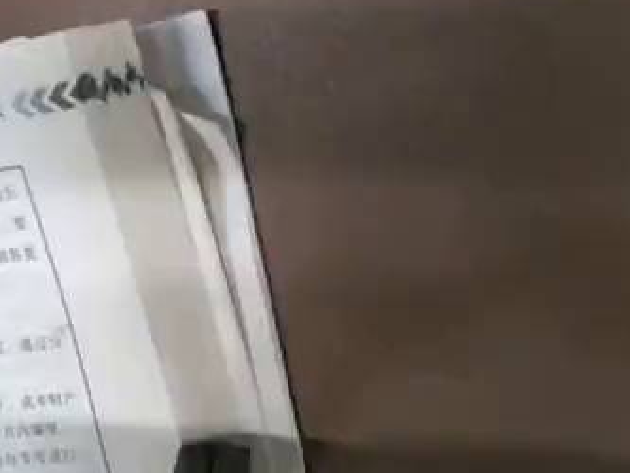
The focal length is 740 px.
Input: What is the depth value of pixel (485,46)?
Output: Pixel (485,46) sits about 0.115 m away.
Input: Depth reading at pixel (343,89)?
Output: The depth is 0.127 m.
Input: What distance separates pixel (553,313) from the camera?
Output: I'd estimate 0.122 m.
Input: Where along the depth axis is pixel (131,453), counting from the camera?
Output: Estimated at 0.152 m.
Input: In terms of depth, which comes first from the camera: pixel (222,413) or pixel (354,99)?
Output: Pixel (354,99) is nearer the lens.
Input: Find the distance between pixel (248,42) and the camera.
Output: The camera is 0.132 m from pixel (248,42).
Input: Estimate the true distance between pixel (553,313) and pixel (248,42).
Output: 0.070 m or so.
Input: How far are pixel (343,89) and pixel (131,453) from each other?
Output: roughly 0.087 m
